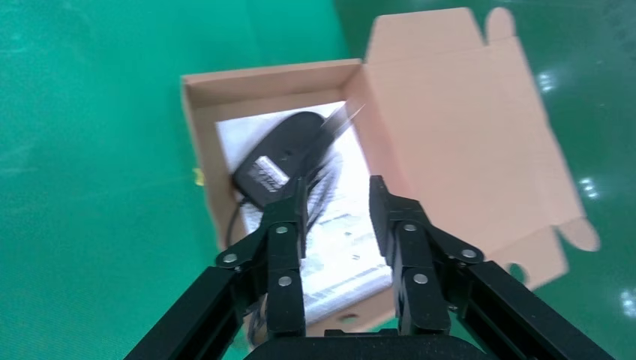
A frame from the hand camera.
closest to cam between pixel (8, 193) and pixel (558, 56)? -> pixel (8, 193)
closest to cam between pixel (86, 127) and pixel (265, 242)? -> pixel (265, 242)
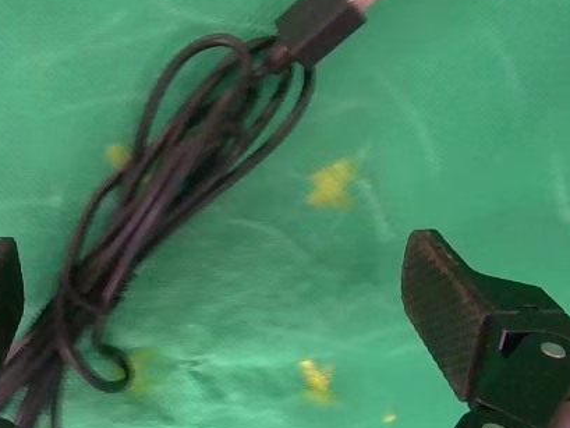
closest to cam between pixel (448, 257) and pixel (555, 208)? -> pixel (448, 257)
closest to cam between pixel (67, 214) and pixel (478, 308)? -> pixel (478, 308)
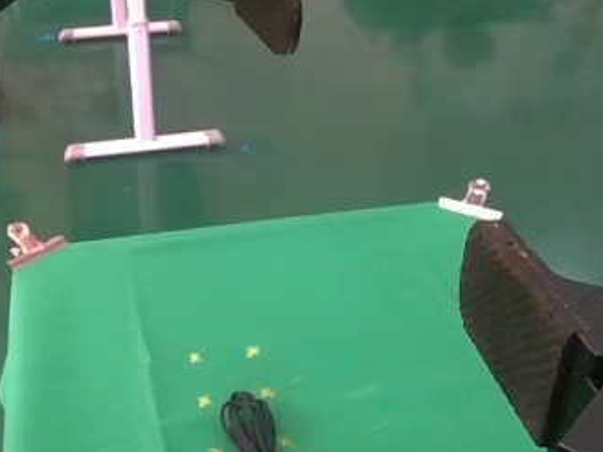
closest to cam between pixel (523, 383) and pixel (386, 184)? -> pixel (523, 383)
closest to cam between pixel (216, 56) and pixel (100, 129)? -> pixel (100, 129)
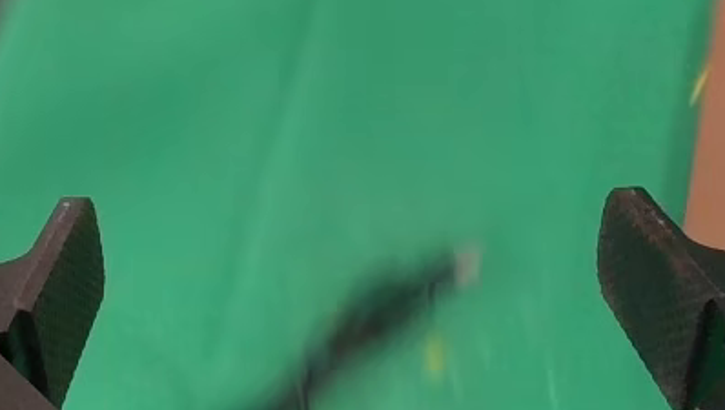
closest to cam between pixel (520, 157) and pixel (28, 50)? -> pixel (28, 50)
closest to cam between pixel (139, 53) and pixel (84, 266)? -> pixel (84, 266)
